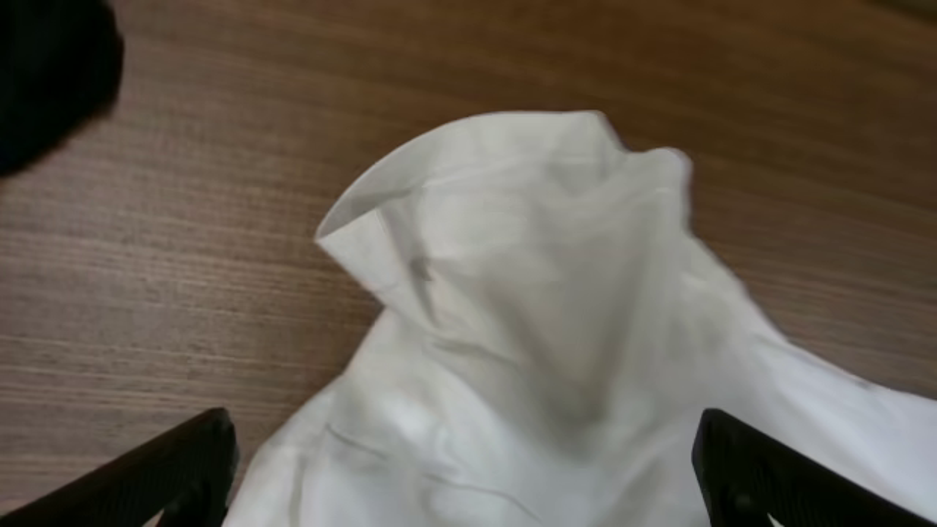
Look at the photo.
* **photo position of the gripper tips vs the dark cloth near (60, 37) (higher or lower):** lower
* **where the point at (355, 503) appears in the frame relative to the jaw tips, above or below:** below
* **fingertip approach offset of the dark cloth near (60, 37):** 0.101 m
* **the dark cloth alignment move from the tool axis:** left: 0.134 m and up: 0.071 m
